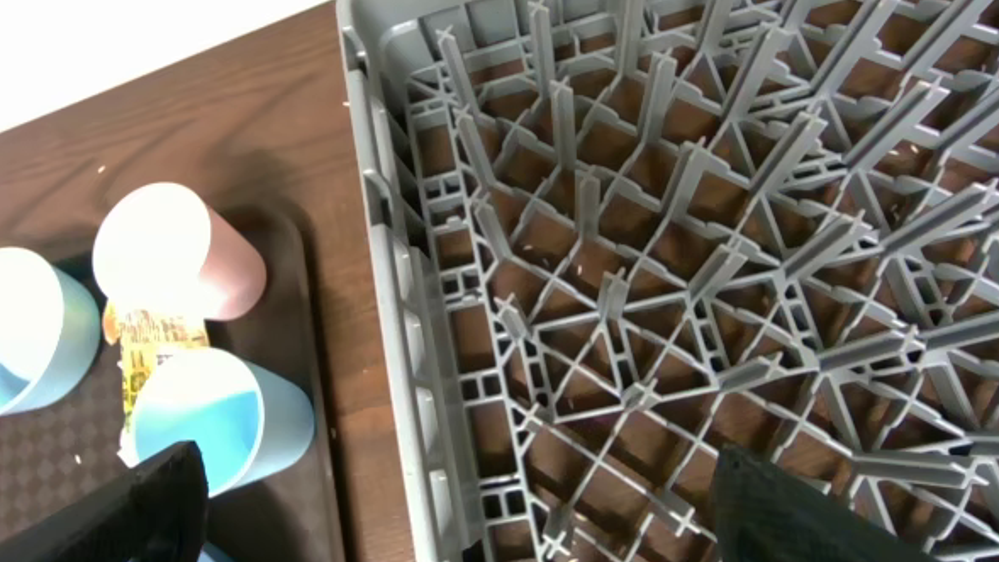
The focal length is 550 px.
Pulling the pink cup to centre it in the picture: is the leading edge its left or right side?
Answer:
Right
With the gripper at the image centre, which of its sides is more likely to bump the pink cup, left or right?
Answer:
Left
